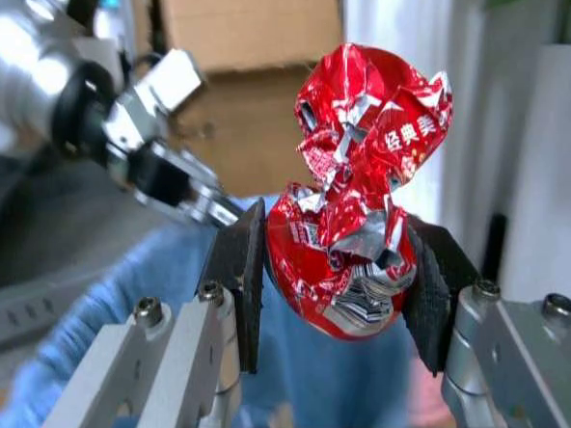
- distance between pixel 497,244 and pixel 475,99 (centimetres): 34.4
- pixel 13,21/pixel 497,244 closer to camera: pixel 13,21
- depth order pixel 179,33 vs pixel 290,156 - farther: pixel 290,156
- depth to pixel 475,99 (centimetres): 54.2
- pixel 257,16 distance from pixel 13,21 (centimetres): 39.6
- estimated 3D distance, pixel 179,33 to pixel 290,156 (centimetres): 29.2
